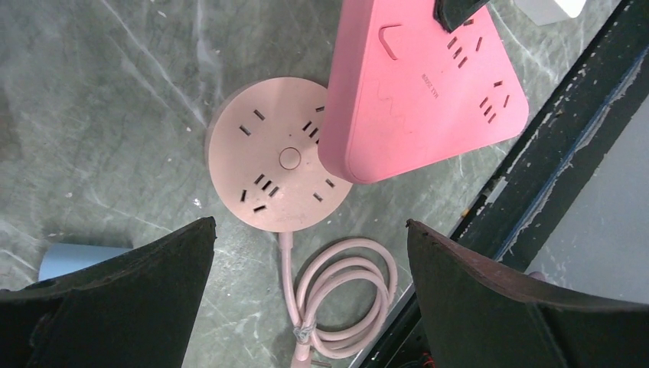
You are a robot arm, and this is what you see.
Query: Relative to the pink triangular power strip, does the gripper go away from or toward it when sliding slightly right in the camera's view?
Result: toward
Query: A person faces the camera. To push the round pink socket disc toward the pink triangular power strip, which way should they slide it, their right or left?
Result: left
